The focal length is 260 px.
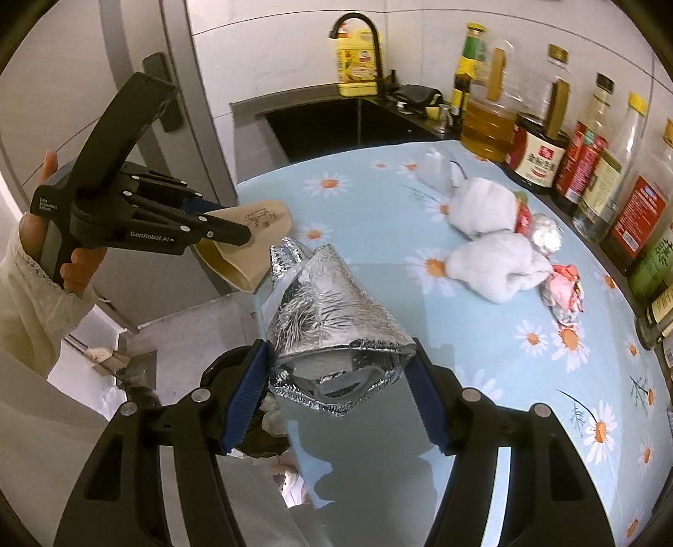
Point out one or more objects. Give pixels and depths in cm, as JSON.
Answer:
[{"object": "bin", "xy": [260, 439], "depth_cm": 45.8}, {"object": "crumpled foil bag", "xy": [324, 313], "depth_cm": 10.5}]

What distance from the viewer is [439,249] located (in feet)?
0.82

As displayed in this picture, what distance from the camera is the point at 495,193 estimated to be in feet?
0.72

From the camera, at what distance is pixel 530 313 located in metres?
0.20

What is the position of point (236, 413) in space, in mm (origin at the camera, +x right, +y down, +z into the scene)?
(-32, 44, 70)

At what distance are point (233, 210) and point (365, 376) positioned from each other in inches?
6.88

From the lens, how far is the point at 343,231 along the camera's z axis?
0.27m

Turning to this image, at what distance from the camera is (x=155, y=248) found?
0.13 metres

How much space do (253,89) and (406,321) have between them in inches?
30.90

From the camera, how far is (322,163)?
0.37 meters

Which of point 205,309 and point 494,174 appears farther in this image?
point 205,309

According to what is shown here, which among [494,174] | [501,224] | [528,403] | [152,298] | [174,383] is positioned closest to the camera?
[528,403]

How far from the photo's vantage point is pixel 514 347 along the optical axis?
0.18 m

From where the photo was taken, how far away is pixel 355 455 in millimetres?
141

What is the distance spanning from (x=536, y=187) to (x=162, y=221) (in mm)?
480

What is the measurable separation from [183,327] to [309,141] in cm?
107.9

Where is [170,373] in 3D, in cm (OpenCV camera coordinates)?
(-80.7, 48.1, 102.2)

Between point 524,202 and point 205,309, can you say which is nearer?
point 524,202
